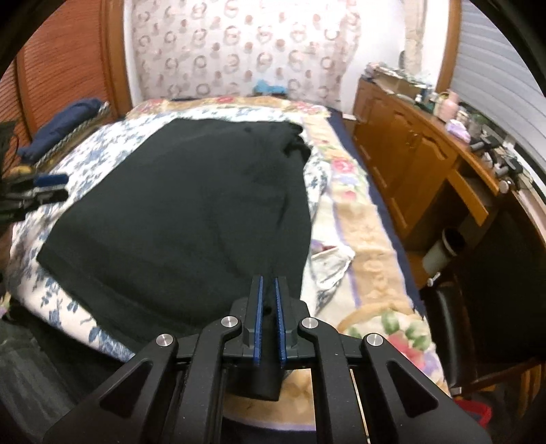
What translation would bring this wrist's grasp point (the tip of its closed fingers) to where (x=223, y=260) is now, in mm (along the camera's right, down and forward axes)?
(-32, -13, 16)

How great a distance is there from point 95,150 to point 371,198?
2.685 feet

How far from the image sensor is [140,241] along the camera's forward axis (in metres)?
0.148

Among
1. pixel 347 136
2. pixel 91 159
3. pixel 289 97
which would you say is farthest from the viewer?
pixel 289 97

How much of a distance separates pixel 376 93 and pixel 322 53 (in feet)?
2.163

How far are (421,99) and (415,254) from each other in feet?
3.769

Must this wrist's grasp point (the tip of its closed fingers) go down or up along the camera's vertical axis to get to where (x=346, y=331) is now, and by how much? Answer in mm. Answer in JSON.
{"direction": "down", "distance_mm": 171}

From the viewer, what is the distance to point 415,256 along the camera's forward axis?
1109 mm

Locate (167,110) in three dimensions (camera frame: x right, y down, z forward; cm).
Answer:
(-68.7, -80.1, 117.7)

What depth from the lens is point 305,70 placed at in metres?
1.588

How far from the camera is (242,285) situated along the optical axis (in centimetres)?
13.2

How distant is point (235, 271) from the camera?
140 millimetres

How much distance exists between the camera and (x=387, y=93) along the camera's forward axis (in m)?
1.168

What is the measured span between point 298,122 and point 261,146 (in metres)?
0.978

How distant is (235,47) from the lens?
145.2cm

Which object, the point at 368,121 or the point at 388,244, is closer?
the point at 388,244

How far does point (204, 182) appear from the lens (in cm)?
19.8

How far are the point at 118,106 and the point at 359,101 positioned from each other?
214.7 centimetres

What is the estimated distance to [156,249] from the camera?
0.472ft

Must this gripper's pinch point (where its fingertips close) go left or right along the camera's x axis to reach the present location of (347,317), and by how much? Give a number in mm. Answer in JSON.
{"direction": "right", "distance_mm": 165}

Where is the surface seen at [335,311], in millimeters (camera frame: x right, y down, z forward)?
(142, 176, 394)

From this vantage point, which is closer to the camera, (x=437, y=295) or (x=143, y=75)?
(x=437, y=295)

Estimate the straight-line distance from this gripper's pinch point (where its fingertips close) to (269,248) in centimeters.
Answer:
3.7

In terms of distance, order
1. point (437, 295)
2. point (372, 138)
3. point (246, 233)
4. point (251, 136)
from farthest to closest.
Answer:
point (372, 138)
point (437, 295)
point (251, 136)
point (246, 233)

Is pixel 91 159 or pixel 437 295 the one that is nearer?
pixel 91 159

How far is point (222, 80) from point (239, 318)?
2.260 m

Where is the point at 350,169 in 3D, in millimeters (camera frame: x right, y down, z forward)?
(331, -229, 769)
